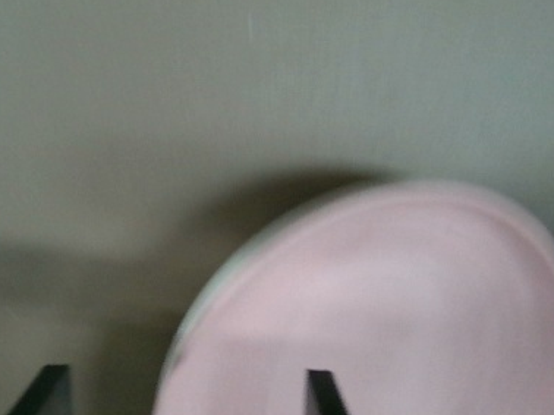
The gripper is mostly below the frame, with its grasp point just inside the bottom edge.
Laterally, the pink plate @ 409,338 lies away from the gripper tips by eighty-nine millimetres right.
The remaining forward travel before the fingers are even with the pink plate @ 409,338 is seventy-four millimetres.
